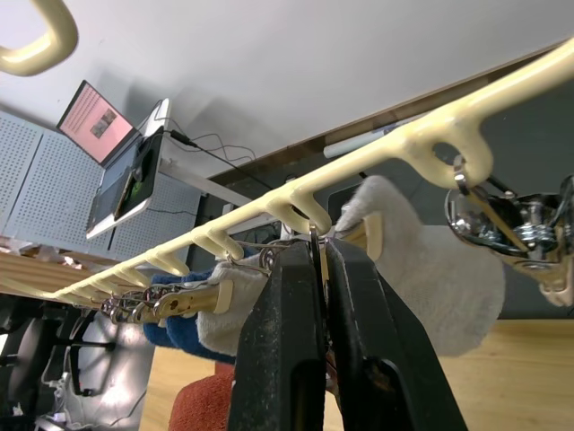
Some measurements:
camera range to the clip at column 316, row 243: 4.0 in.
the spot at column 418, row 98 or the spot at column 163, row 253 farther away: The spot at column 418, row 98.
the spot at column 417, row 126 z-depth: 3.2 in.
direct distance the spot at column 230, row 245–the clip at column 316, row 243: 1.3 in.
